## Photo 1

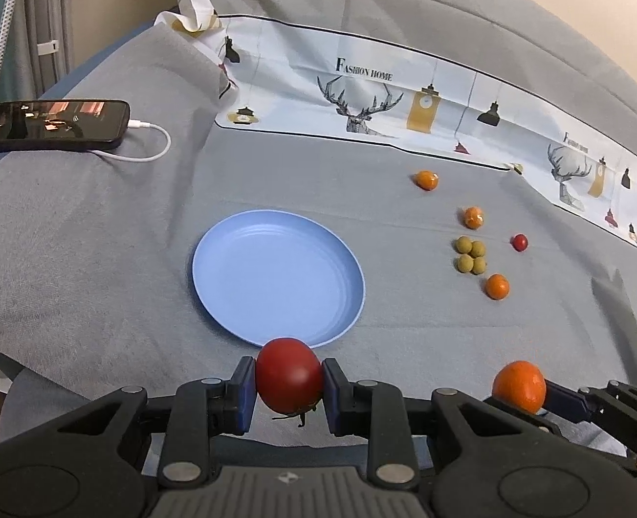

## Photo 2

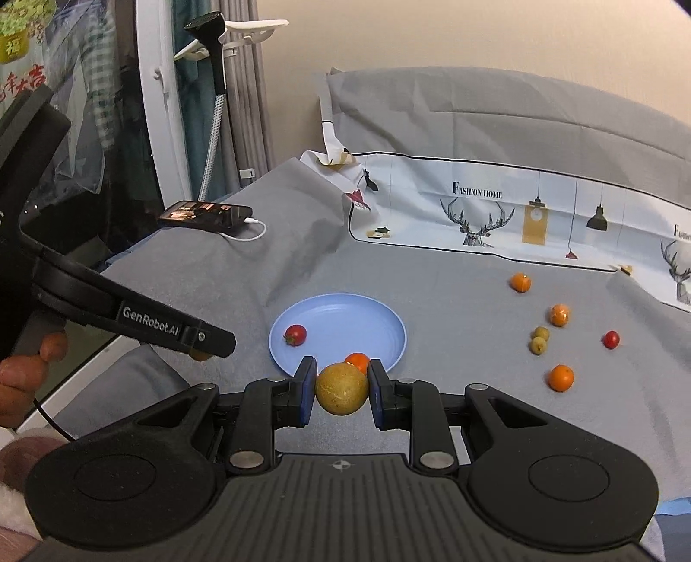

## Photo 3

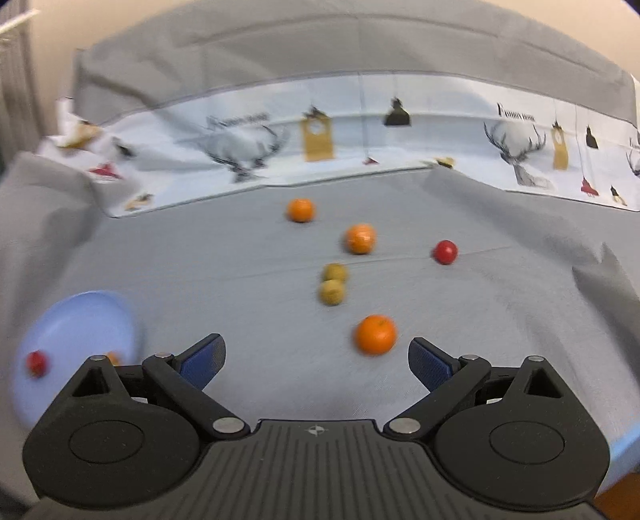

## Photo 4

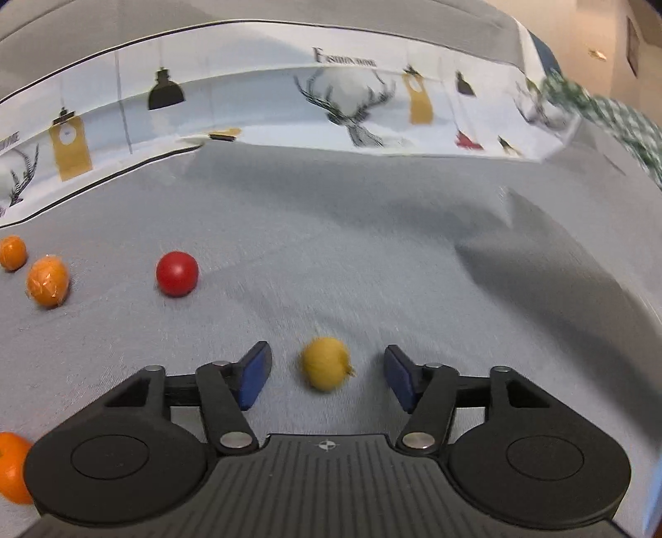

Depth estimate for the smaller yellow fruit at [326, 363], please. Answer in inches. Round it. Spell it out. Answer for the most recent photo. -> Five inches.
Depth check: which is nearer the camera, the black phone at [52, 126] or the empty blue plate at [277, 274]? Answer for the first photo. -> The black phone.
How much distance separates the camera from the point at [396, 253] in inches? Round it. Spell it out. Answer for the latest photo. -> Nine inches.
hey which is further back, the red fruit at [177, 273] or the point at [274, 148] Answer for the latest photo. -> The point at [274, 148].
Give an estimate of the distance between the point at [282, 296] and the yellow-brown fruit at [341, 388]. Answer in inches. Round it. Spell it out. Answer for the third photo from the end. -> Seventeen inches.
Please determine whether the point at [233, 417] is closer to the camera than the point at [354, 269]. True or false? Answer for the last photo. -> True.
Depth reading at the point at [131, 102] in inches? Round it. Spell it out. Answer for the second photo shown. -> Forty inches.
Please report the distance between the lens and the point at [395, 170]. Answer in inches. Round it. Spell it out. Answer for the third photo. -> Twenty inches.
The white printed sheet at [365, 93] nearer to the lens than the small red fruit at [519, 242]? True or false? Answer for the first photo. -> False.
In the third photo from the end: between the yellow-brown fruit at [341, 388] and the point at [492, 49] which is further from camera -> The point at [492, 49].
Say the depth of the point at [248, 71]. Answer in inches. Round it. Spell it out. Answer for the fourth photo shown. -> Fifteen inches.
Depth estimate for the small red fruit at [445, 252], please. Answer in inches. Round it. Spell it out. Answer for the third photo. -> Fourteen inches.
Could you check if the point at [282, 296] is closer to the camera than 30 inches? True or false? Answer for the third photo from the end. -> True.
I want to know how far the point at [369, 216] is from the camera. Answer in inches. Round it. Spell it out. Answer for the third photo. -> Eighteen inches.
